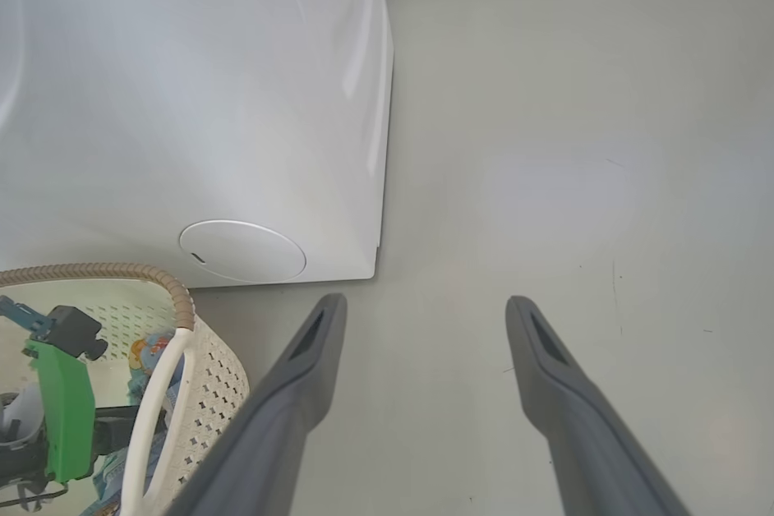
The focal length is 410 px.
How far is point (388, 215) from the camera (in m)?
0.45
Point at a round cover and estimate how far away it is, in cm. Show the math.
Pixel: (242, 251)
Edges: (179, 236), (304, 267)
Apparent size = √((304 − 179)² + (267 − 236)²) = 129 px
Real size ≈ 10.2 cm
Depth = focal length × real size ÷ apparent size = 410 × 10.2 ÷ 129 = 32.4 cm
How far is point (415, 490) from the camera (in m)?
0.30
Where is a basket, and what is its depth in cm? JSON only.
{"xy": [166, 372], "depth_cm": 22.6}
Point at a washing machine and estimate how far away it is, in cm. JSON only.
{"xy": [134, 108], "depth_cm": 22.0}
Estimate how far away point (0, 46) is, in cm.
19.9
